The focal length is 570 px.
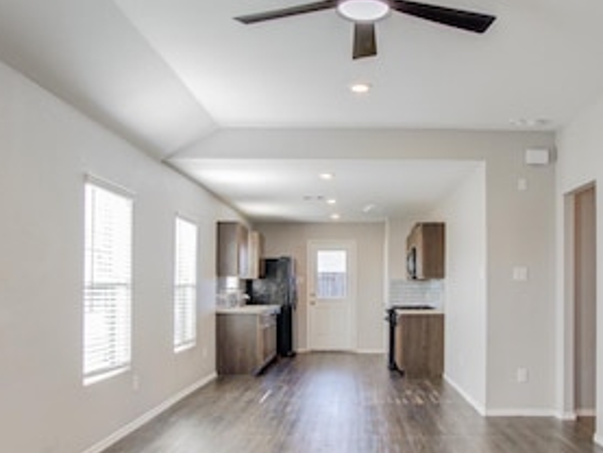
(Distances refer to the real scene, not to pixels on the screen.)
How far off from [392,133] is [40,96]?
2930 millimetres

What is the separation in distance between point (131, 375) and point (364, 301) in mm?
6270

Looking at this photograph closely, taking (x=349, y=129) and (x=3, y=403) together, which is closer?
(x=3, y=403)

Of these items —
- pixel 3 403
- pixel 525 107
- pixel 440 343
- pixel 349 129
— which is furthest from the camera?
pixel 440 343

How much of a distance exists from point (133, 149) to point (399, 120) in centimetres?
230

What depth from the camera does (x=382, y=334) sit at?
10.4 m

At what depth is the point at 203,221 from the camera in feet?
23.9

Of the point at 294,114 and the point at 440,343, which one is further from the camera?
the point at 440,343

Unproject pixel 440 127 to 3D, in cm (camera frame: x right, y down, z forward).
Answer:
(133, -91, 527)

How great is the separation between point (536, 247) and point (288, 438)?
2819 mm

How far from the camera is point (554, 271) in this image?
5.01m

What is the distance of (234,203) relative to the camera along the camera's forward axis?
28.4 feet

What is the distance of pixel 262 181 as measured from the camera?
22.2 ft

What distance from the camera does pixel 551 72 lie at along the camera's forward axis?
3836 millimetres

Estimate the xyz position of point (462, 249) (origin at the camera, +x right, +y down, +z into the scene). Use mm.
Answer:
(1928, 282, 6515)

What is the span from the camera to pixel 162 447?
427 cm

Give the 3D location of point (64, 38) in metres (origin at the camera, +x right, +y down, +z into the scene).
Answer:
(-1.22, -0.97, 3.30)

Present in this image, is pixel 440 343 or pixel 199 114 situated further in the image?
pixel 440 343

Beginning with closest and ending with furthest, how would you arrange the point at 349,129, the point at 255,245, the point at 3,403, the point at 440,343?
1. the point at 3,403
2. the point at 349,129
3. the point at 440,343
4. the point at 255,245

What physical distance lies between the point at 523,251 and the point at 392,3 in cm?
327

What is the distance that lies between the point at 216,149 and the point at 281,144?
2.02 feet

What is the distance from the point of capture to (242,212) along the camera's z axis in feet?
31.1

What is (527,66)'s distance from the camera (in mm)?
3739
